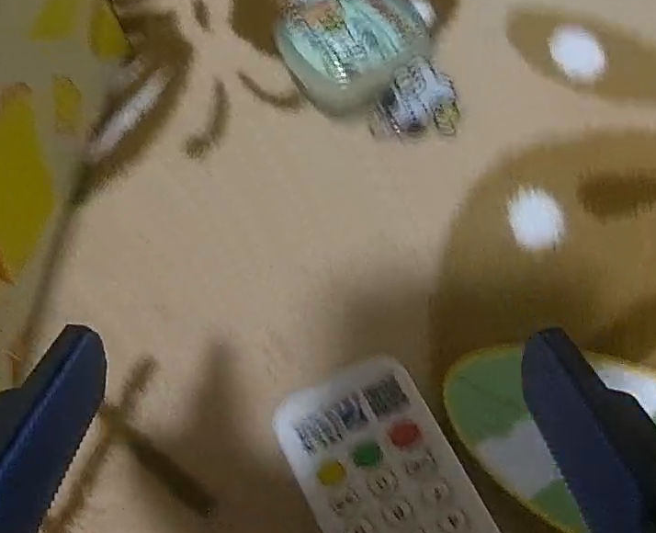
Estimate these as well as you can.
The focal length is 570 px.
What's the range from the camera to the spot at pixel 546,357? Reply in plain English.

From where the picture was taken, the spot at pixel 546,357 is about 10.1cm away.

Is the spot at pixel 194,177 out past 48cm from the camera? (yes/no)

no

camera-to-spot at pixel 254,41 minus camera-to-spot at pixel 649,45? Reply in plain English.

Taking the spot at pixel 649,45 as the reference, the spot at pixel 254,41 is farther away by 4.0cm.

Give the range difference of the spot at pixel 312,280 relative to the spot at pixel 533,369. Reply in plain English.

Measured from the camera, the spot at pixel 312,280 sits behind the spot at pixel 533,369 by 8.3cm.

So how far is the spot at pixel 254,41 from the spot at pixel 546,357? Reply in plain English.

The spot at pixel 254,41 and the spot at pixel 546,357 are 20.2cm apart.

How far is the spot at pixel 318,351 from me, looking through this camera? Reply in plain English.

The spot at pixel 318,351 appears at a camera distance of 17.9cm.

